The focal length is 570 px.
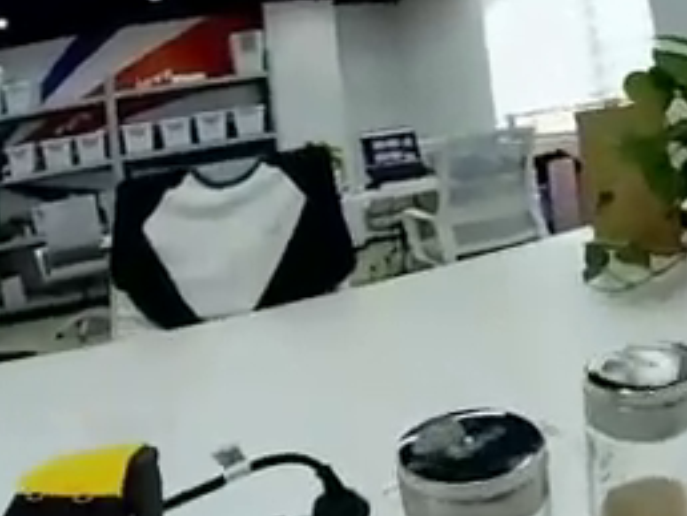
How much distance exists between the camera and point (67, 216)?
4.100 metres

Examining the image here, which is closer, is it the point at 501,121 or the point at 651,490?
the point at 651,490

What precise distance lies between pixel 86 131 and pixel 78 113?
0.188m

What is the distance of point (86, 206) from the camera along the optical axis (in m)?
4.155

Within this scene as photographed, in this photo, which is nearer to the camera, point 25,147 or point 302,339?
point 302,339

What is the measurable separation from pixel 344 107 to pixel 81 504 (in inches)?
208.95

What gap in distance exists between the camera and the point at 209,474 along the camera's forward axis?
1.406 ft

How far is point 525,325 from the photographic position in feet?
2.137

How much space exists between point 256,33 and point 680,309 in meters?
4.831

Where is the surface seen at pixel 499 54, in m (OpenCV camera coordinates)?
(1.136, -1.526, 3.878)

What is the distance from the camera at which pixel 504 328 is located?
658 mm

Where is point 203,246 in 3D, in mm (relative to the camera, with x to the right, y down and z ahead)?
(-264, -19, 1031)

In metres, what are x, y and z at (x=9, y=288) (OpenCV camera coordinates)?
(-2.978, 0.329, 4.315)

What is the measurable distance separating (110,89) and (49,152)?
784mm

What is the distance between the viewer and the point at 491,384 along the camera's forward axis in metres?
0.510

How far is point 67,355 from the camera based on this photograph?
2.671 feet

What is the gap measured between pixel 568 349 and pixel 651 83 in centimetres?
41.9

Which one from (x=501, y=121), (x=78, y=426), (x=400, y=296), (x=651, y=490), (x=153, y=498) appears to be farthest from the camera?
(x=501, y=121)

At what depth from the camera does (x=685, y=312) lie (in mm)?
563

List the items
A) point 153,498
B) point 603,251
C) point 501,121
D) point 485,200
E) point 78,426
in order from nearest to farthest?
point 153,498 < point 78,426 < point 603,251 < point 485,200 < point 501,121

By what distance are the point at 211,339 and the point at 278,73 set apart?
4.460m

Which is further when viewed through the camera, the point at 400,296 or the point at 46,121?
the point at 46,121

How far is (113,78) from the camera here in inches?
179.45
